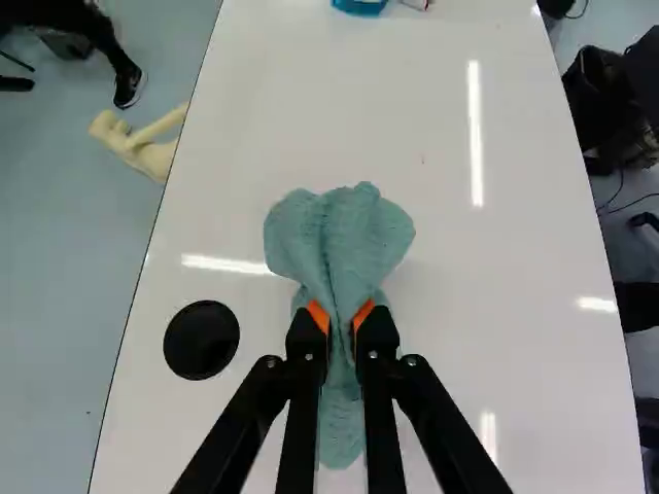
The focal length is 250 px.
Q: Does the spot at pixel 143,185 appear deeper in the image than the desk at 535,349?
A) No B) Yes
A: B)
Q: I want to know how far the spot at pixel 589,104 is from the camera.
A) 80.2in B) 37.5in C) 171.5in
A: B)
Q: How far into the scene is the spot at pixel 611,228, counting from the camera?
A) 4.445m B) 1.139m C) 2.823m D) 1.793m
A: B)
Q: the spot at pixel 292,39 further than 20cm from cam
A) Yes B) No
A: A)
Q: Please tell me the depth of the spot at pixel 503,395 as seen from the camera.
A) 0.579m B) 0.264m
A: B)
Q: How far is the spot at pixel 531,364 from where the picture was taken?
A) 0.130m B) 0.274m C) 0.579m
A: B)
